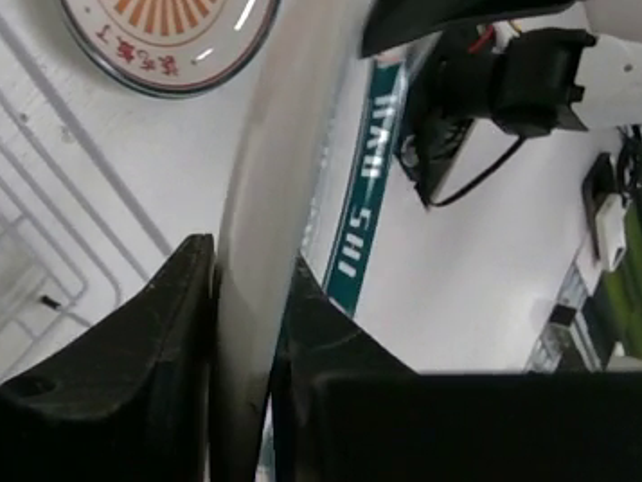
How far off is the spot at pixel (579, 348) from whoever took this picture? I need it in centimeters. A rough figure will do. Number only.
112
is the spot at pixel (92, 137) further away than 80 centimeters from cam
No
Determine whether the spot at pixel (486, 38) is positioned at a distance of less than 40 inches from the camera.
Yes
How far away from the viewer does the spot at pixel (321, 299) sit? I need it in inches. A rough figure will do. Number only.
4
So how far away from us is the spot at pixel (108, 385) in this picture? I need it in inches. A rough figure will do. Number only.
3
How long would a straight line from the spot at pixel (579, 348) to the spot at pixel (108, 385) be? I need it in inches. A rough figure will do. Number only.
45
